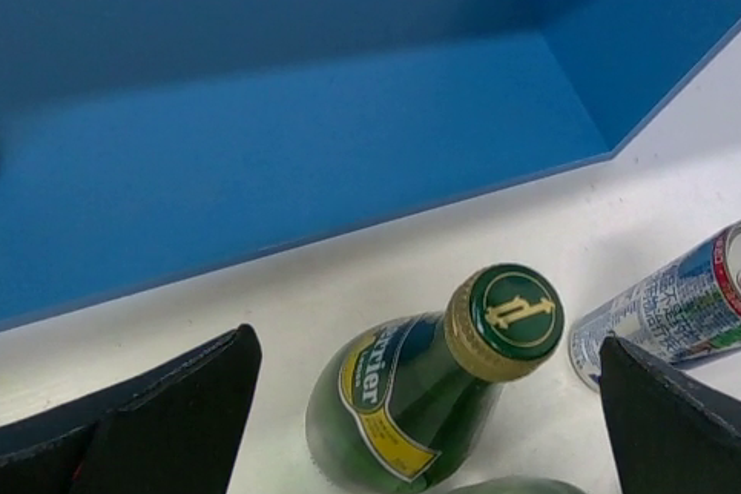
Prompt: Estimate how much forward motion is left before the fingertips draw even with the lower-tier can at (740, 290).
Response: Approx. 7.2 cm.

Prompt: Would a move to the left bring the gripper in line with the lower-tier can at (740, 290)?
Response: Nope.

